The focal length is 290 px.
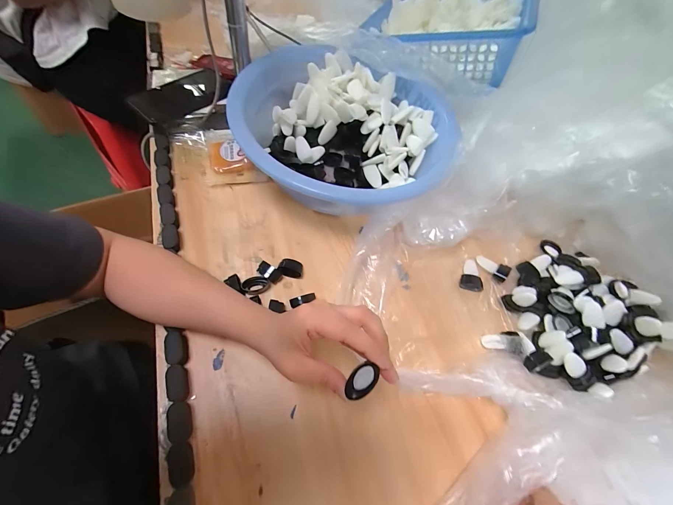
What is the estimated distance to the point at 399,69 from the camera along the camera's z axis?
0.523 m

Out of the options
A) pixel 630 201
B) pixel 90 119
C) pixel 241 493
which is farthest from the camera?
pixel 90 119

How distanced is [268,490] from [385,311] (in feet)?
0.759

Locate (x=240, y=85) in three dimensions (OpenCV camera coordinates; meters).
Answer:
(-0.157, -0.274, 0.473)

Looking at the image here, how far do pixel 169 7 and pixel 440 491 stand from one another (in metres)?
0.661

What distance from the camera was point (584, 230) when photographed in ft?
1.529

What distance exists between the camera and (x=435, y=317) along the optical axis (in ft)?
1.287

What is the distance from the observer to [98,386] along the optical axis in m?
0.350

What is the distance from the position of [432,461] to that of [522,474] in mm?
87

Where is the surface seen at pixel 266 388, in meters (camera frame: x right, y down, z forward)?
(-0.080, 0.155, 0.329)

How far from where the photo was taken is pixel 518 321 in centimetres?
41.2

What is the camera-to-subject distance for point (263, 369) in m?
0.338

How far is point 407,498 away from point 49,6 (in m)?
1.041

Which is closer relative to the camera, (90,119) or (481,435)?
(481,435)

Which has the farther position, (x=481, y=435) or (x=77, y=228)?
(x=481, y=435)

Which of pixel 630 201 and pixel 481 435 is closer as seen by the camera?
pixel 481 435

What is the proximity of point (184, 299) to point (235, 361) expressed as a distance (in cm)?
9.5

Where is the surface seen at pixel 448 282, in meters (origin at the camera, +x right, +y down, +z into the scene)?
(0.170, 0.046, 0.437)

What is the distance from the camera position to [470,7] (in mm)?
614

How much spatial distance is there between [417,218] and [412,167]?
117 mm

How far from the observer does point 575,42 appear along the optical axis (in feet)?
1.760

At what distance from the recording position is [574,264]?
1.424ft

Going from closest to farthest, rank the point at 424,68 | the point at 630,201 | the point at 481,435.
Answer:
the point at 481,435, the point at 630,201, the point at 424,68
